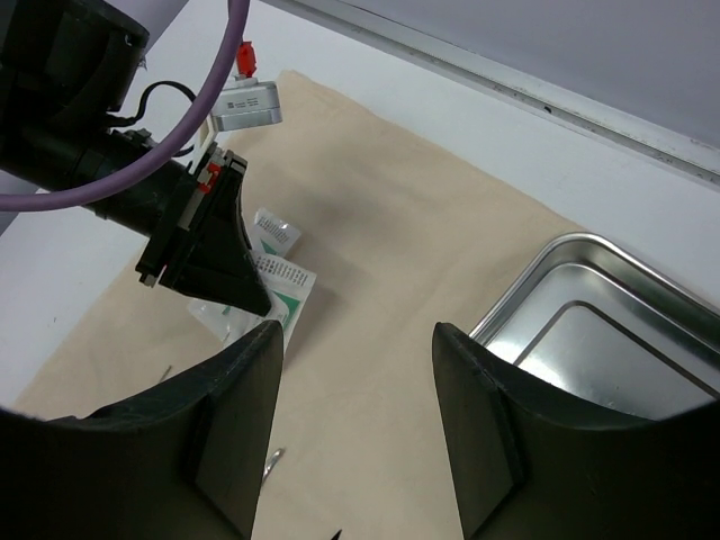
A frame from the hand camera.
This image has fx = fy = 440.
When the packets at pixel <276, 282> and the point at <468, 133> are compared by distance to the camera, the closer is the packets at pixel <276, 282>.
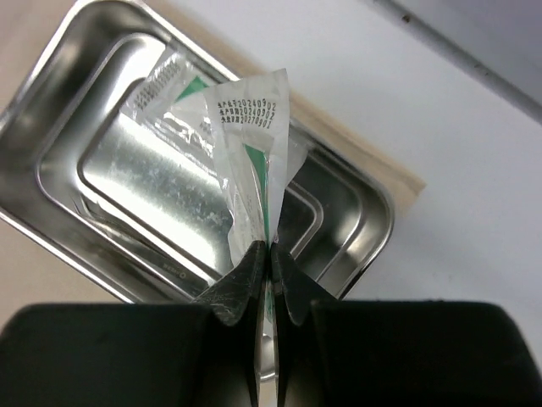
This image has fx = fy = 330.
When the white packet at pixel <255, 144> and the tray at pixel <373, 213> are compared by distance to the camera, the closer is the white packet.
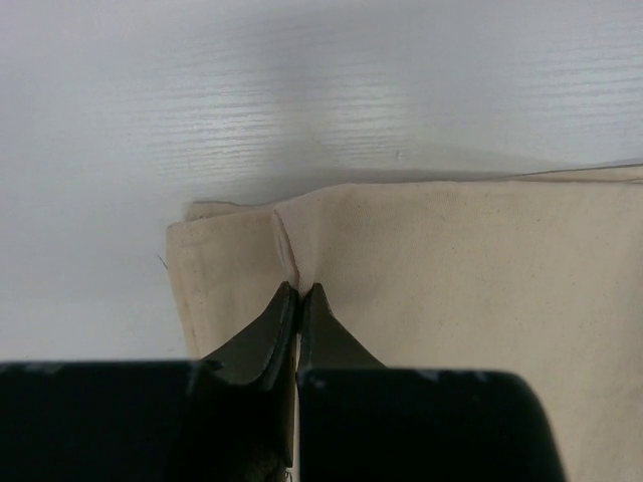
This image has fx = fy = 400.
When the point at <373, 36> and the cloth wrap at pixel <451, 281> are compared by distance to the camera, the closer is the point at <373, 36>.
